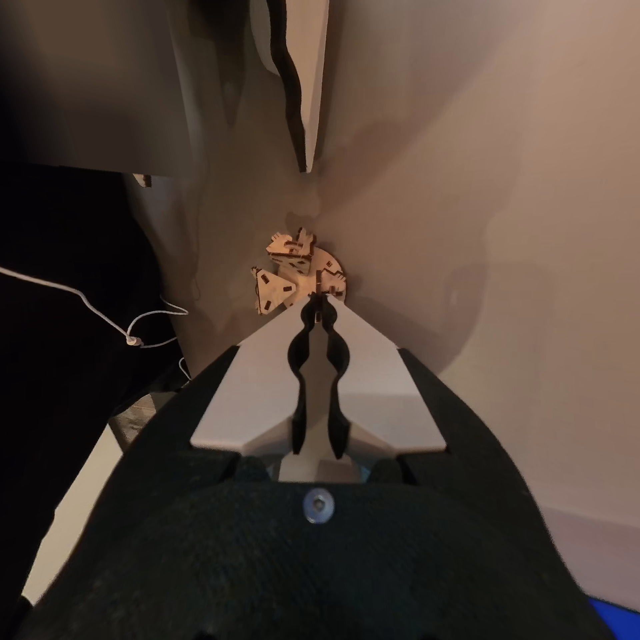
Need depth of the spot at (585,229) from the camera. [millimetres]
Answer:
119 millimetres.
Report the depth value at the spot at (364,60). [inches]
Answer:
5.3 inches.
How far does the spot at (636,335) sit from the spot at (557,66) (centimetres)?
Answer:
12.1 centimetres.
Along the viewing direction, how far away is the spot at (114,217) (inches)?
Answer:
9.1 inches.
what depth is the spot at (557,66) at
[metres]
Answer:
0.107 metres.
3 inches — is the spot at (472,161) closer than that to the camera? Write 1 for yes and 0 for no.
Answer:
0
